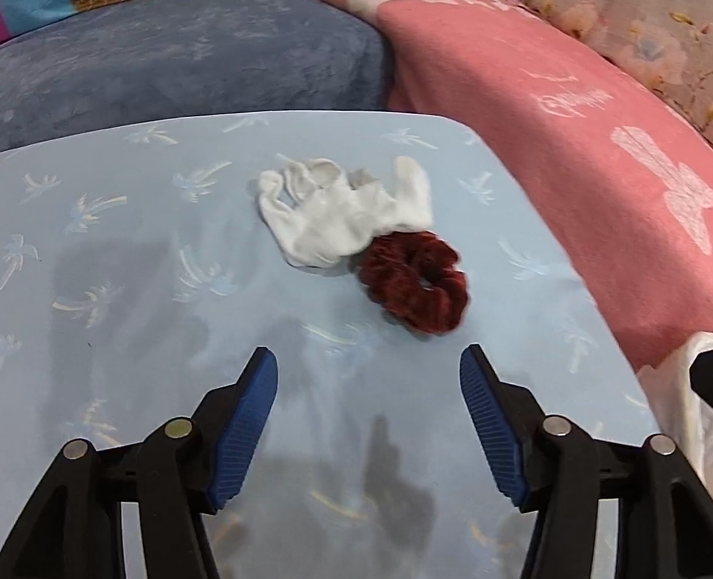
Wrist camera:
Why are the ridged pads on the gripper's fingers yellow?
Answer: They're blue, not yellow.
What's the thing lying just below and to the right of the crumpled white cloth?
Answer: A dark red scrunchie.
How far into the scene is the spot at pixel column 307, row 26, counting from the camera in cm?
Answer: 51.3
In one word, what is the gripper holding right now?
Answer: Nothing.
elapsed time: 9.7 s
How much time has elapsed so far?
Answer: So far, 9.7 seconds have elapsed.
